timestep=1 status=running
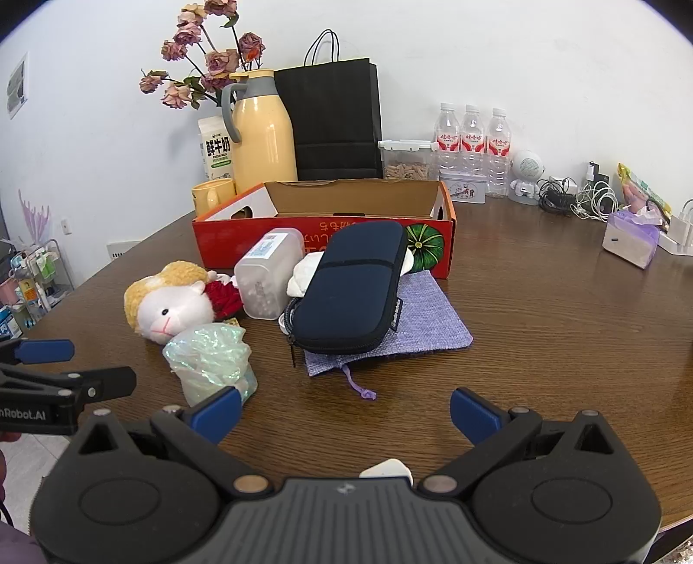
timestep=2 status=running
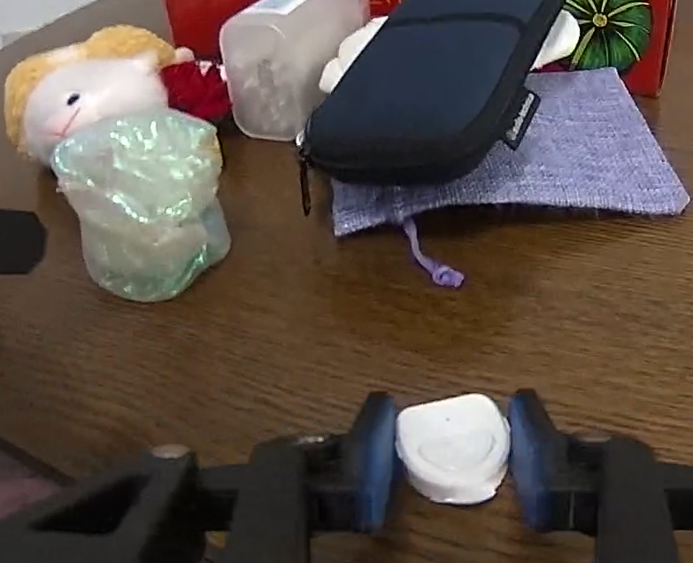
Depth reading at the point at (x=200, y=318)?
22.3cm.

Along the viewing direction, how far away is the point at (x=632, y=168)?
24.6cm.

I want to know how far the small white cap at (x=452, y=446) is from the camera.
14.5cm.

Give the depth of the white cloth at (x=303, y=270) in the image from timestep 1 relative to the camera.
30.4cm.

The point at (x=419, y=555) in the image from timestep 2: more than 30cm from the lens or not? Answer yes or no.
No.

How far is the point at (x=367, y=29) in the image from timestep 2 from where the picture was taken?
31.1cm.

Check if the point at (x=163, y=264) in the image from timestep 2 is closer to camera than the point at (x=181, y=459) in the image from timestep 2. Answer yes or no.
No.

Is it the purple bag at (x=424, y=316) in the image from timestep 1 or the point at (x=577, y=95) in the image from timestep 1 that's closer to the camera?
The purple bag at (x=424, y=316) in the image from timestep 1.

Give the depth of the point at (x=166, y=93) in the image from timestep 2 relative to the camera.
30.7cm.

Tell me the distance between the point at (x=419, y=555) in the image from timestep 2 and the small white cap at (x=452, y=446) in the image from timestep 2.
2.9cm.

